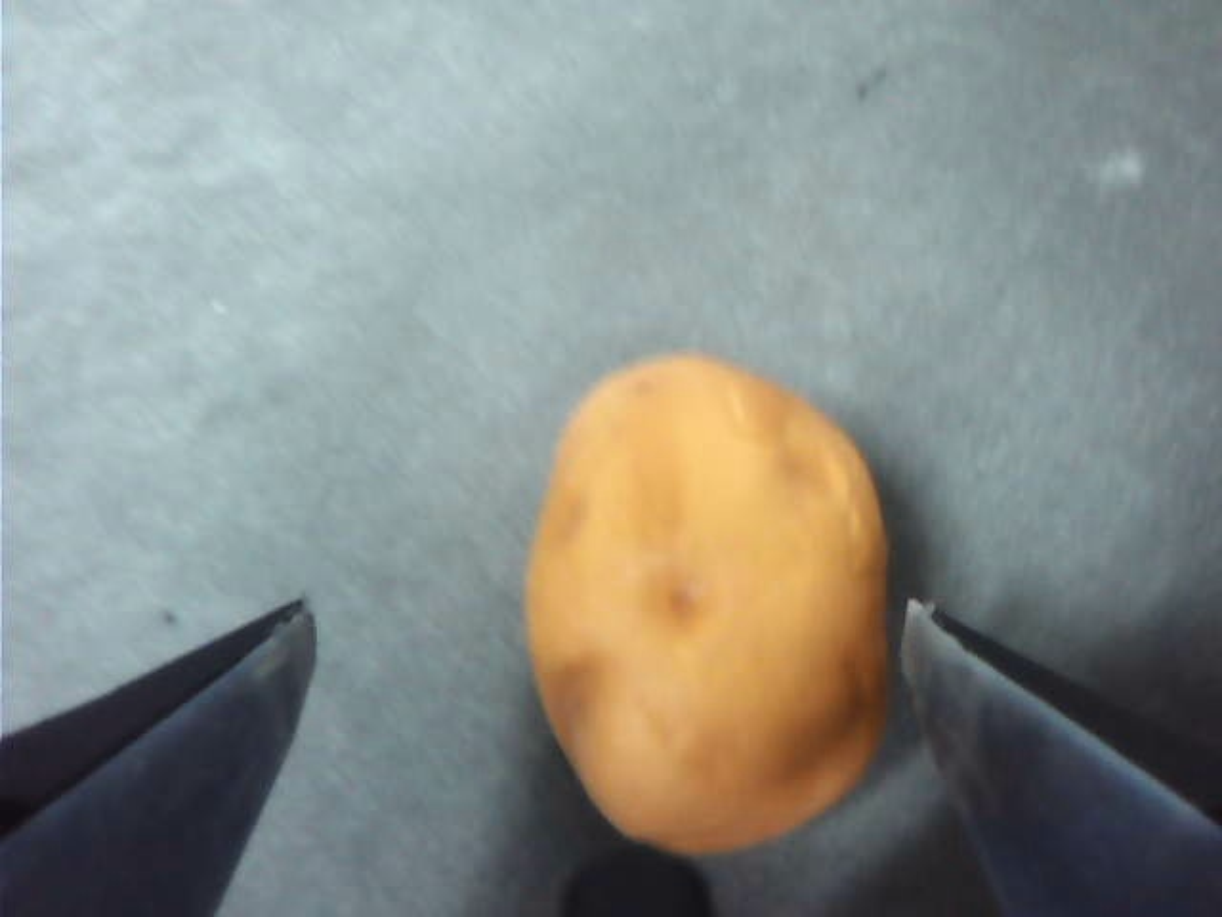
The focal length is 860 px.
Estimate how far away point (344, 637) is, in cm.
18.1
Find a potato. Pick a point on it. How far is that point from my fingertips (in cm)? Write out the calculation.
Where the fingertips would meet: pixel (625, 621), depth ≈ 13.4 cm
Potato: pixel (707, 577), depth ≈ 12.5 cm
Ahead = object depth - fingertip depth = 12.5 - 13.4 = -0.9 cm
Right of the fingertips ≈ 1.2 cm
Down from the fingertips ≈ -0.8 cm
Straight-line distance = √(ahead² + right² + down²) = √((-0.9)² + 1.2² + (-0.8)²) = 1.7 cm
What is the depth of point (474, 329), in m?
0.218
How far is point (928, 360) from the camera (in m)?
0.194
